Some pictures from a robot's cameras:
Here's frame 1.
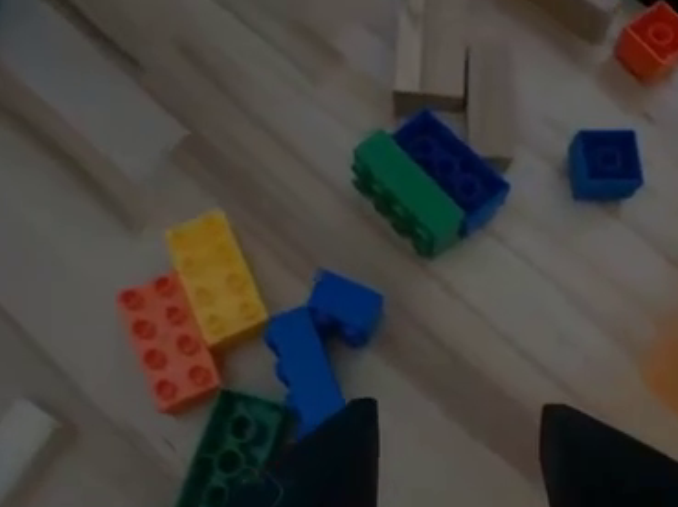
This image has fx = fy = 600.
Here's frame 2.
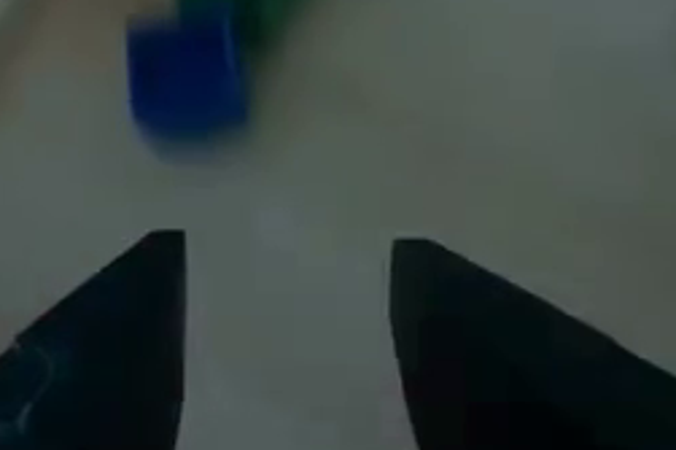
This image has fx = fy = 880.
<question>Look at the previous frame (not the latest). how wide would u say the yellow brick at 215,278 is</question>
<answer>Approximately 3.3cm.</answer>
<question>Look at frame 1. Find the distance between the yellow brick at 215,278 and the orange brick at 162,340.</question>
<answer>My estimate is 3.9cm.</answer>
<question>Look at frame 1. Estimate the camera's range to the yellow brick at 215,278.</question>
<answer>Roughly 29.1cm from the viewpoint.</answer>
